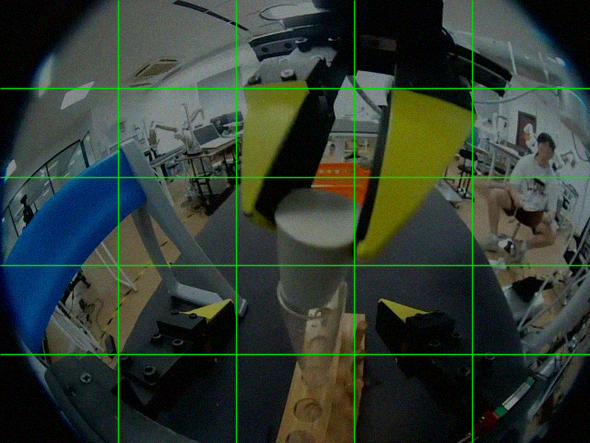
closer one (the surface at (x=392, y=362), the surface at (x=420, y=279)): surface at (x=392, y=362)
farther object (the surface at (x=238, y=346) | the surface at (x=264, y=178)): surface at (x=238, y=346)
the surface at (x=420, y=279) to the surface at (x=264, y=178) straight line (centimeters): 32
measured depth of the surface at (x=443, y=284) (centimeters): 27
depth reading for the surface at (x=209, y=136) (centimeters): 187
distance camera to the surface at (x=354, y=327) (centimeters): 23
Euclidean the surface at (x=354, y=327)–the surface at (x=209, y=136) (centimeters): 234
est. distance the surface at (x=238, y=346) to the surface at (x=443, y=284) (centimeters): 34
